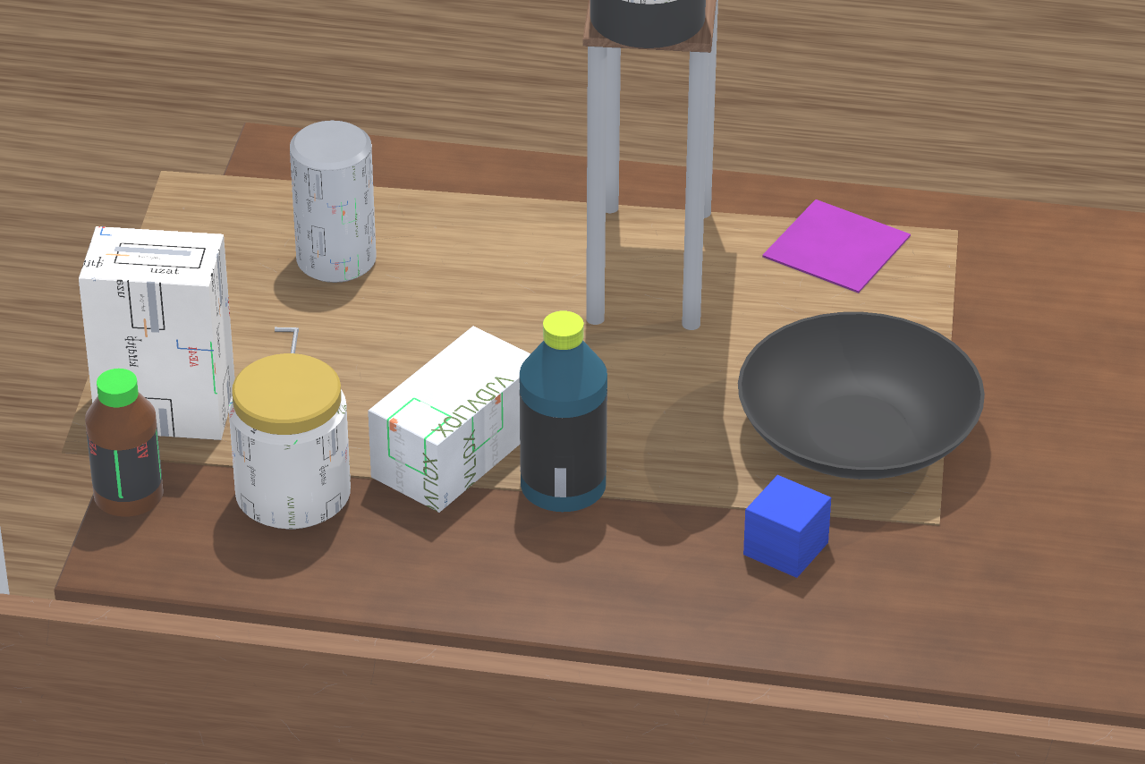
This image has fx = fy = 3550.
Prompt: Not the length, the width: how wide is the box at (162,323)? A rough figure will do.
Response: 0.1 m

Prompt: I want to know how far the box at (162,323) is from the hex key at (294,336). A rough figure will do.
Response: 0.2 m

Prompt: distance from camera to the bowl? A rough figure will do.
Response: 2.8 m

